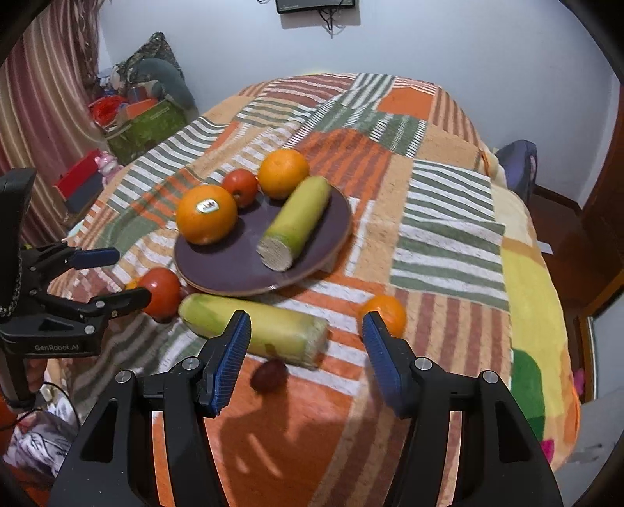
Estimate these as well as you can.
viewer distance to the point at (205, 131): 45 centimetres
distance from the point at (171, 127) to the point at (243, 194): 153 centimetres
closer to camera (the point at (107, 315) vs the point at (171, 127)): the point at (107, 315)
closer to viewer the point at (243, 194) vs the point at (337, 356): the point at (337, 356)
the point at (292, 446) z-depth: 12 centimetres
